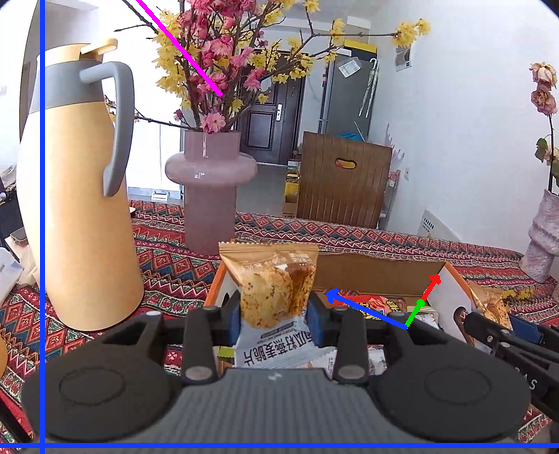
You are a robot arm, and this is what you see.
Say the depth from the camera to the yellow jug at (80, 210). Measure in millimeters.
190
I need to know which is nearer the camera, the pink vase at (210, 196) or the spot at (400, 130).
pink vase at (210, 196)
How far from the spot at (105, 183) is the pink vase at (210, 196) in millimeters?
203
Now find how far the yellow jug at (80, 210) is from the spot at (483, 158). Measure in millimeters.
1341
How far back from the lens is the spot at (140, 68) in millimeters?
2102
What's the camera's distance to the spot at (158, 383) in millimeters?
50
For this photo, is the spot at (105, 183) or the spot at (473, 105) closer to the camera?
spot at (105, 183)
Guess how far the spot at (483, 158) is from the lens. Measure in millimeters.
867
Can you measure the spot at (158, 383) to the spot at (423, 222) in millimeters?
1625
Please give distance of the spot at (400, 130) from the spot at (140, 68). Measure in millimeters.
2641
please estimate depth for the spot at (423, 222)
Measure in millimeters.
1391
